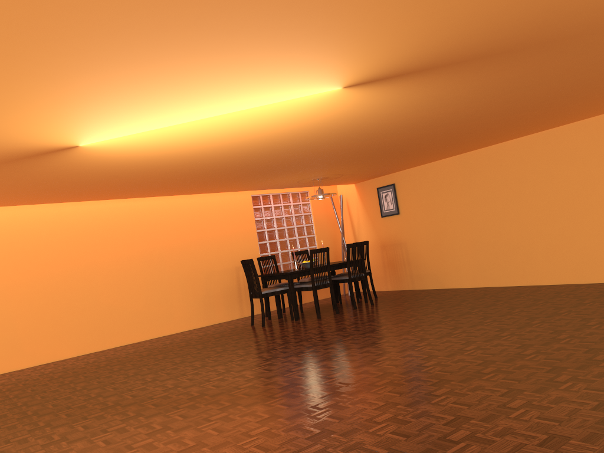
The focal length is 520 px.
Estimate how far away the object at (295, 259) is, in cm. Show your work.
Edge pixels: (293, 249), (296, 269)
Real size: about 26.0 cm
Size in the image = sqrt((296 - 293)^2 + (269 - 249)^2) = 20 px
Depth = focal length * real size / size in the image = 520 * 26.0 / 20 = 676.0 cm
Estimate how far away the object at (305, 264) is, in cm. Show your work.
Edge pixels: (297, 264), (311, 264)
Real size: about 17.9 cm
Size in the image = 311 - 297 = 14 px
Depth = focal length * real size / size in the image = 520 * 17.9 / 14 = 664.9 cm
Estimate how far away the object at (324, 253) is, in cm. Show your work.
Edge pixels: (321, 240), (327, 264)
Real size: about 32.9 cm
Size in the image = sqrt((327 - 321)^2 + (264 - 240)^2) = 25 px
Depth = focal length * real size / size in the image = 520 * 32.9 / 25 = 684.3 cm
